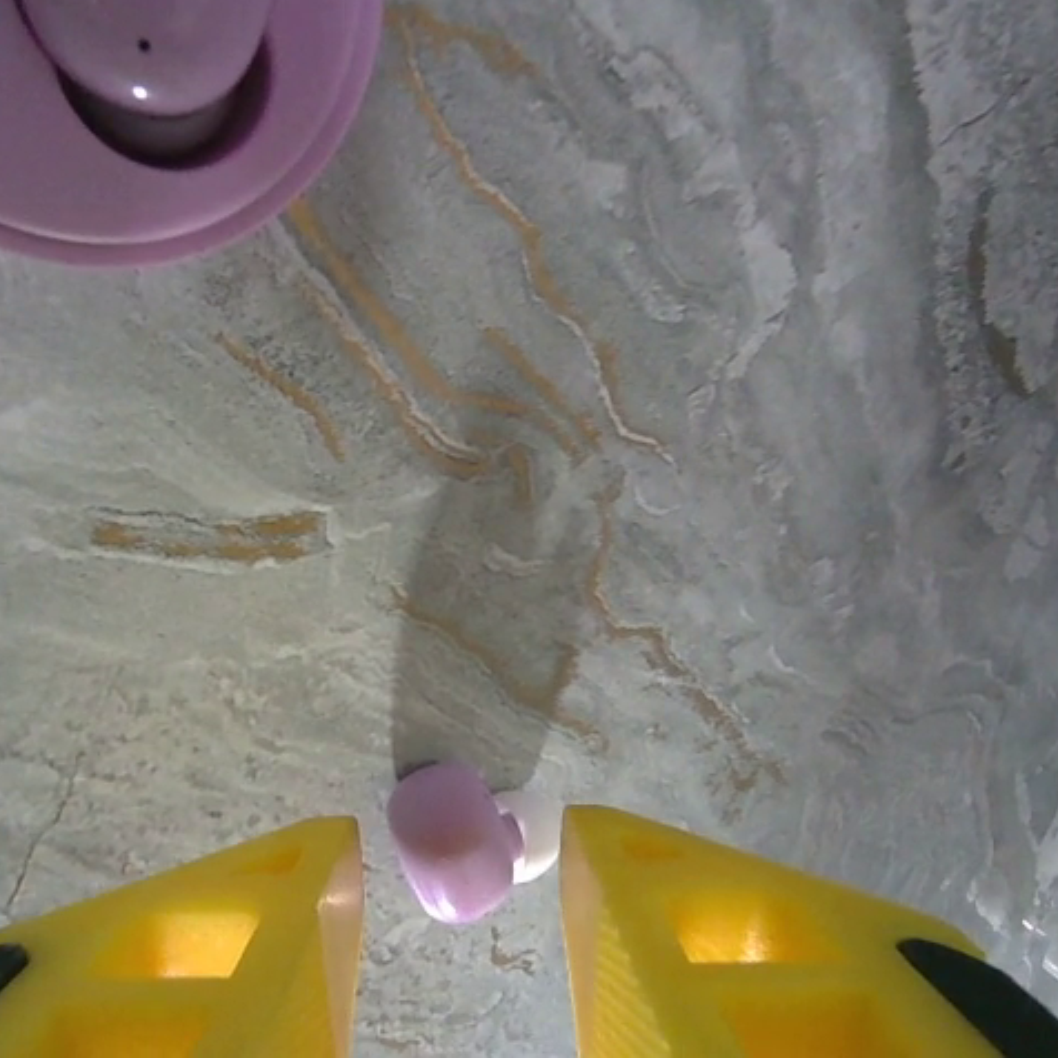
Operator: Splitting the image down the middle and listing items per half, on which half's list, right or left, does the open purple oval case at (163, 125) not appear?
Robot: Right
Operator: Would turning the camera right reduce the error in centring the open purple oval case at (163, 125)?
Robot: No
